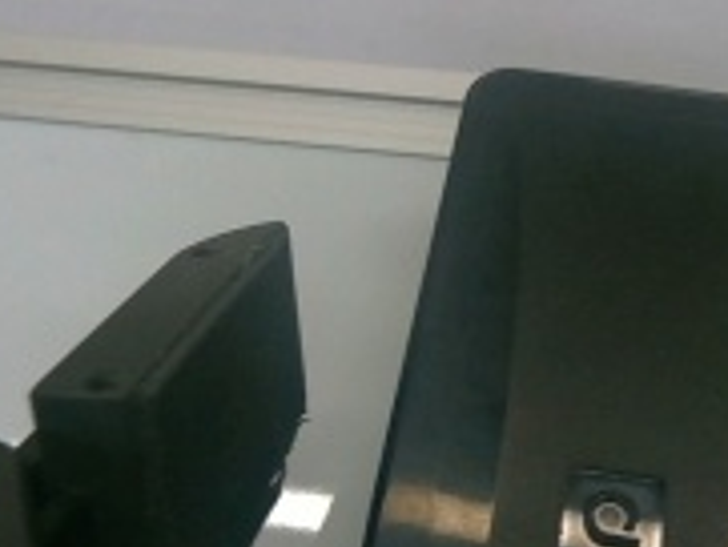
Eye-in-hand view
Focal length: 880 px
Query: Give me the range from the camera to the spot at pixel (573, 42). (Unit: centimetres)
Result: Approximately 16.8 centimetres.
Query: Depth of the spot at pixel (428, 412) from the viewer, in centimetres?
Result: Approximately 9.6 centimetres.
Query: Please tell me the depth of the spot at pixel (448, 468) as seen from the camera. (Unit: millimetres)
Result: Approximately 92 millimetres.
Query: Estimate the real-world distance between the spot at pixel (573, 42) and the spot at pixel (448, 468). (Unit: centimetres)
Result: Approximately 10.5 centimetres.
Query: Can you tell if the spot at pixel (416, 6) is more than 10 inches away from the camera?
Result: No.
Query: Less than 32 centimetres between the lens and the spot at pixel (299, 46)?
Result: Yes.
